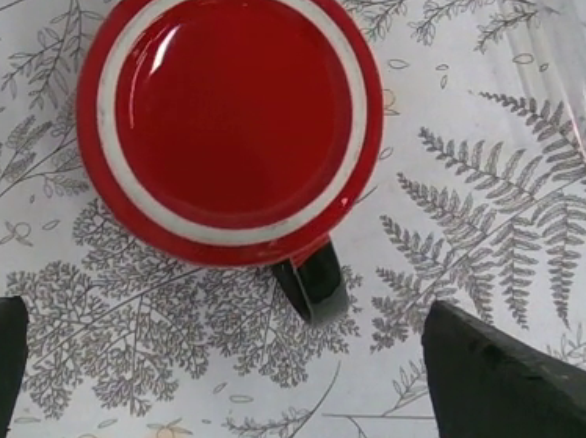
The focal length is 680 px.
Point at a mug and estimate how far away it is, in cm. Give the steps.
Position in the image: (229, 102)
Opposite edges: (77, 95), (375, 160)
Apparent span = √((375 − 77)² + (160 − 95)²) = 305 px
Real span ≈ 8.0 cm
Depth = focal length × real span / apparent span = 680 × 8.0 / 305 = 17.8 cm
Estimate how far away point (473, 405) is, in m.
0.117
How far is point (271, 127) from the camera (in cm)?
17.4
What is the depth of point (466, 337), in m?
0.121
